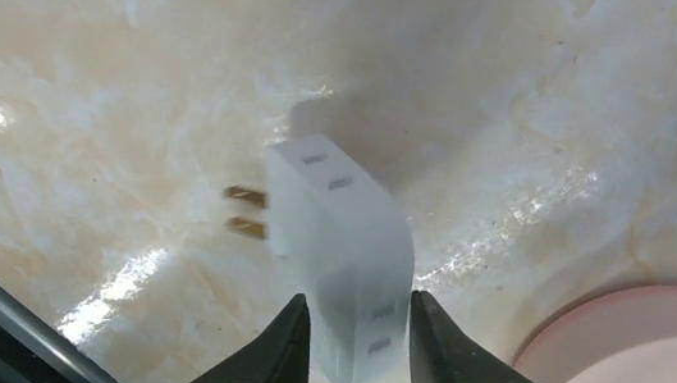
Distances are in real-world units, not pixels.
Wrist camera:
Say how far the spot at pixel 388,218 is from the spot at pixel 645,254. Answer: 4.1 inches
Find the distance between the spot at pixel 109,240 and the camera. Answer: 7.9 inches
Out of the spot at pixel 190,301 and the spot at pixel 288,185, which one is the farther away? Answer: The spot at pixel 190,301
Tell me the distance from the camera to the spot at pixel 388,218. Answer: 4.9 inches
